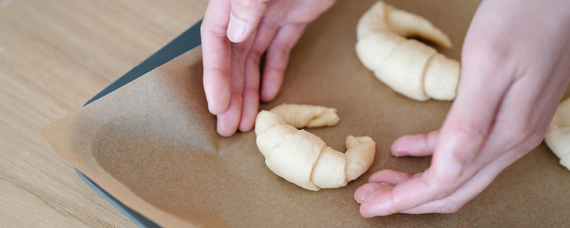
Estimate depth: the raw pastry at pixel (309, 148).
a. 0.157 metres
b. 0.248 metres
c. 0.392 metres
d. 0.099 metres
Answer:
c
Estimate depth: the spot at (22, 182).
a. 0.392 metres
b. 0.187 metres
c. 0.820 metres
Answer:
a
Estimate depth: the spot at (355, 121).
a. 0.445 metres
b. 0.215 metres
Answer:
a
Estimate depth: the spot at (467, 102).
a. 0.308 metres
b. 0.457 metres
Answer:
a
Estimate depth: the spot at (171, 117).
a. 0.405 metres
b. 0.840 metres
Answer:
a
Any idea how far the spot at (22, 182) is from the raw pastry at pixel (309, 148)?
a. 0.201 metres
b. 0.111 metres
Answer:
a
